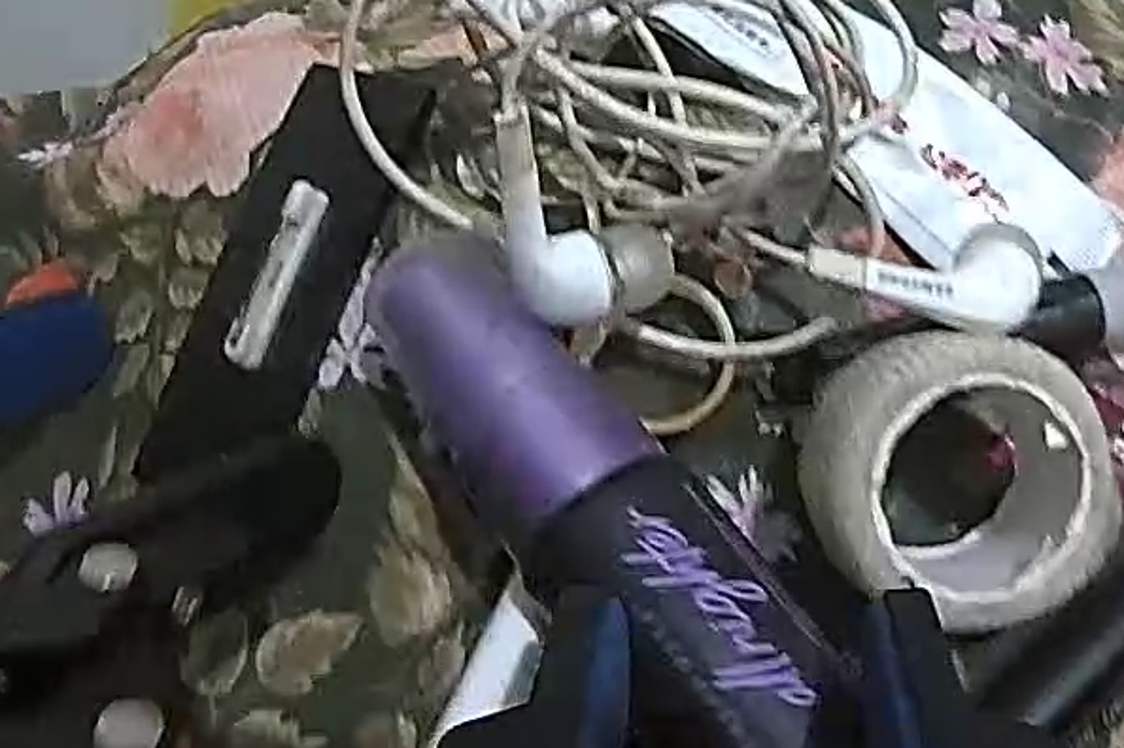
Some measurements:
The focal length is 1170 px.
Query: Does moving the tape roll rightward, as the camera sees it, eat into the gap between it and the purple tube?
Result: no
Query: Once the picture is given a quarter turn to the right, is the tape roll positioned higher or lower than the purple tube?
Result: lower
